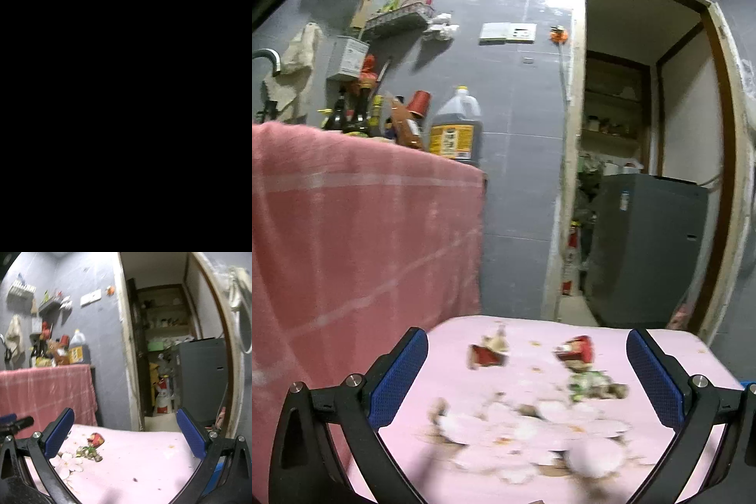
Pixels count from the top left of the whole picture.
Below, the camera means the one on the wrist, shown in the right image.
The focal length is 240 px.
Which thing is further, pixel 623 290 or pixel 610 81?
pixel 610 81

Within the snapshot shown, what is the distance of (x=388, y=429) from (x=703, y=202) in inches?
55.98

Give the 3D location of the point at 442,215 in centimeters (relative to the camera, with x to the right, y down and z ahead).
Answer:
(-9.5, -5.5, 34.9)

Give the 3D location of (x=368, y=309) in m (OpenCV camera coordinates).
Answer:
(-0.130, 0.052, 0.196)

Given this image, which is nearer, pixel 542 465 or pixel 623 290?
pixel 542 465

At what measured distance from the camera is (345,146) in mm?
135

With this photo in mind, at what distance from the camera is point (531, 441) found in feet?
0.506

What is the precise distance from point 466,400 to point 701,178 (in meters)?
1.499

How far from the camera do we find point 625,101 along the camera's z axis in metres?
1.528

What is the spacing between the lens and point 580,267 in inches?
63.00

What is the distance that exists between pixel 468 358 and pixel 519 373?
63 mm

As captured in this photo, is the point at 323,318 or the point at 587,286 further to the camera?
the point at 587,286

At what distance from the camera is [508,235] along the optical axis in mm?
680

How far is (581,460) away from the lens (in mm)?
129

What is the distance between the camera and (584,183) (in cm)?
152.6

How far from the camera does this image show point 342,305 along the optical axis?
0.161 meters

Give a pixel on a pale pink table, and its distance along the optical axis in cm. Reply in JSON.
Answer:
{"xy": [671, 341], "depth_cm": 29.4}

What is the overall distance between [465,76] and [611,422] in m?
0.836
